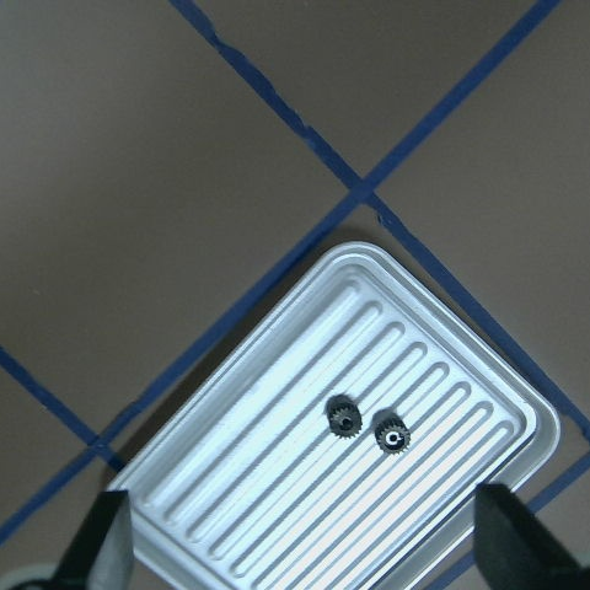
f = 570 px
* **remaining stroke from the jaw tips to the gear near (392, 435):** 8.2 inches.
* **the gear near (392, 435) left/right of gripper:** Right.
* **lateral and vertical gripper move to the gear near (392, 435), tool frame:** 3.0 inches to the right; 2.2 inches down.
